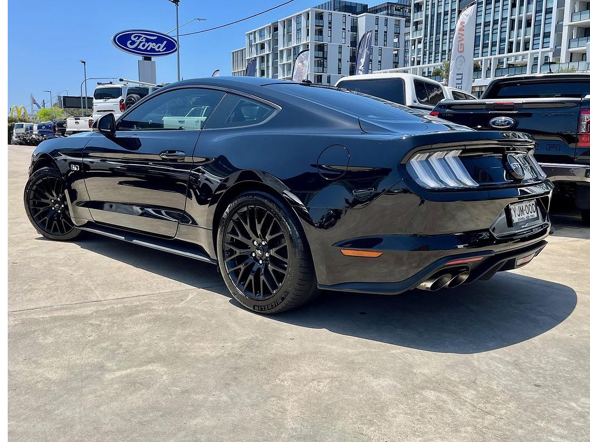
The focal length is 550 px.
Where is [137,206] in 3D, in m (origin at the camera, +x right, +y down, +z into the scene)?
(-1.16, -0.10, 4.09)

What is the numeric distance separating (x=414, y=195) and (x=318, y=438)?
1.24 m

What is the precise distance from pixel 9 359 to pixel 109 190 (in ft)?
6.31

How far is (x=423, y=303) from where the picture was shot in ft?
11.6

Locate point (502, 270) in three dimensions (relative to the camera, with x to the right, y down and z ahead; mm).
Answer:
(1177, 281, 3110)

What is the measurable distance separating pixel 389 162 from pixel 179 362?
4.63 feet

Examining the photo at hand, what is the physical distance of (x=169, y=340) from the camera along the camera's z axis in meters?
2.90

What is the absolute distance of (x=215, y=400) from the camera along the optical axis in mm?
2286

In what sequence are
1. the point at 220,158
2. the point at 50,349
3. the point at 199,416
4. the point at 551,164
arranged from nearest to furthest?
the point at 199,416 → the point at 50,349 → the point at 220,158 → the point at 551,164

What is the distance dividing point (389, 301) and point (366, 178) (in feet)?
3.65

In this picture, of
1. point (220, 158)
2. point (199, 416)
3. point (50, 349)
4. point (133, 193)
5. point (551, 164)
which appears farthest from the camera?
point (551, 164)

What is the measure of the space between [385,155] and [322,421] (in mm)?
1315

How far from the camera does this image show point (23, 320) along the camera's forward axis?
3.15 m

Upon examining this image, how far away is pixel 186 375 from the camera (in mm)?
2507

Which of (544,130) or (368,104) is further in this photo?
(544,130)

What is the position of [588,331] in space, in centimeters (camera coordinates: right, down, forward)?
(166, 63, 310)

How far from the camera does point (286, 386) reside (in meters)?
2.41

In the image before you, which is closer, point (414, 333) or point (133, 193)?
point (414, 333)

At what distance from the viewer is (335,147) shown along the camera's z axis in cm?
294

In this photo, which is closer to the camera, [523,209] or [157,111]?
[523,209]

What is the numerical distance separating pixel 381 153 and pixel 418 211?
0.35 meters

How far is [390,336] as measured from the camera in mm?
3008

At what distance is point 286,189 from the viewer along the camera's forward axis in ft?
10.0
